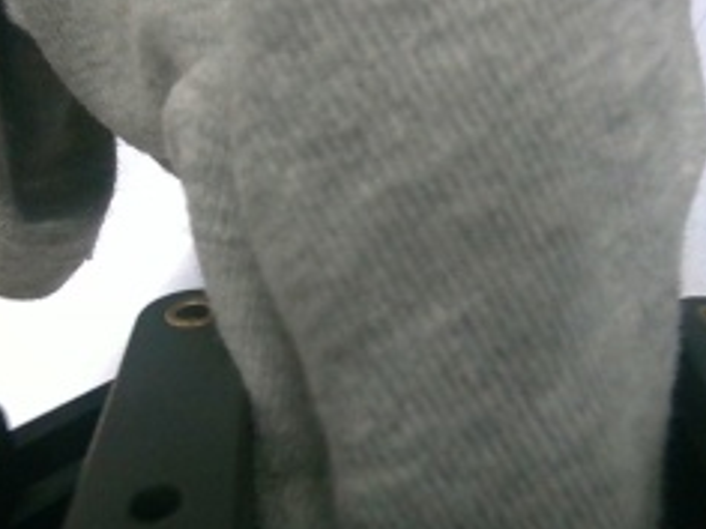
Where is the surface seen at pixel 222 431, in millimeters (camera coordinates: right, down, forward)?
(-13, 17, 64)

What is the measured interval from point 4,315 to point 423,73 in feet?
0.94

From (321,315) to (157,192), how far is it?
26.4 cm

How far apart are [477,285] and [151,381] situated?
1.48 inches

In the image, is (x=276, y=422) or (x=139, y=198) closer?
(x=276, y=422)

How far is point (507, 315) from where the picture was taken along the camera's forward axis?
0.06 metres

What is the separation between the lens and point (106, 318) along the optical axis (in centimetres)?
29.3

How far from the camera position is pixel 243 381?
0.235 feet

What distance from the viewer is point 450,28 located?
5.5 centimetres

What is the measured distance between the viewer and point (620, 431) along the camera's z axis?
0.06 metres

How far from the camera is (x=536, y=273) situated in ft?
0.19

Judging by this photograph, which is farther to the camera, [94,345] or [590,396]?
[94,345]

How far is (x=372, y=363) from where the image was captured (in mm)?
60

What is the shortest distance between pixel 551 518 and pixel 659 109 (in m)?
0.04

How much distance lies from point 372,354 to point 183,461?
0.02 m

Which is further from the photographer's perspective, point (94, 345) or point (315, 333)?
point (94, 345)

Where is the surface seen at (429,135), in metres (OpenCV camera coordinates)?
(0.007, -0.011, 0.056)

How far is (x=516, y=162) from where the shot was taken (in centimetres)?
5.6

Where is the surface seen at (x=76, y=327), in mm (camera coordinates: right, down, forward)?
(-122, 28, 292)

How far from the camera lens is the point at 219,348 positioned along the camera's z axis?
3.06 inches

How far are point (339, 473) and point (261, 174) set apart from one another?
30 millimetres
